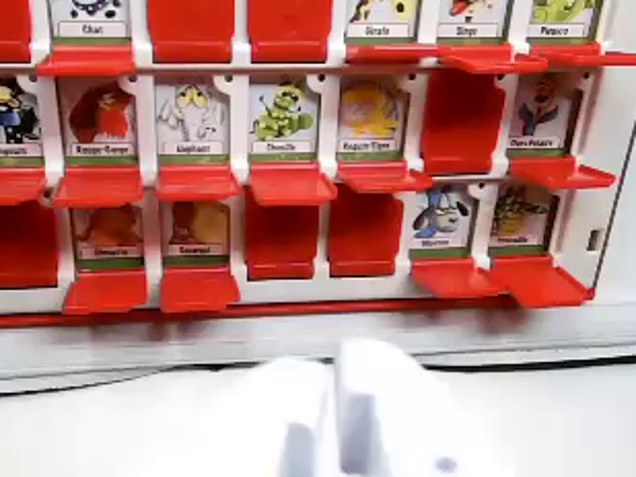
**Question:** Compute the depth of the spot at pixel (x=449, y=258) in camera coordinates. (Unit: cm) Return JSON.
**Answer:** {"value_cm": 28.8}

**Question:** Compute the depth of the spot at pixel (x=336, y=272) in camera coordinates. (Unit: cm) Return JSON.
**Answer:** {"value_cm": 27.6}

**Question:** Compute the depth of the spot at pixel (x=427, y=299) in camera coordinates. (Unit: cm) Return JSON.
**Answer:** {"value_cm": 29.2}

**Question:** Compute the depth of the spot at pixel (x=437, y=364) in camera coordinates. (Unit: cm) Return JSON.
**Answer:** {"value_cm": 30.2}

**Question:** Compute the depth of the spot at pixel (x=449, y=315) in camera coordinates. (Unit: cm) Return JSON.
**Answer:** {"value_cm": 29.6}

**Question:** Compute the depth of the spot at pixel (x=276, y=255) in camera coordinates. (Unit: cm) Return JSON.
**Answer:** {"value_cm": 27.0}

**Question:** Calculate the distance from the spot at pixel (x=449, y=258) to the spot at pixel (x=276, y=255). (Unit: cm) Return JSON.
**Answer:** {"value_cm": 7.0}

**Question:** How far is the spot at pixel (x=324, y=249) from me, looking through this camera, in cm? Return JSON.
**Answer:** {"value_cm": 27.4}

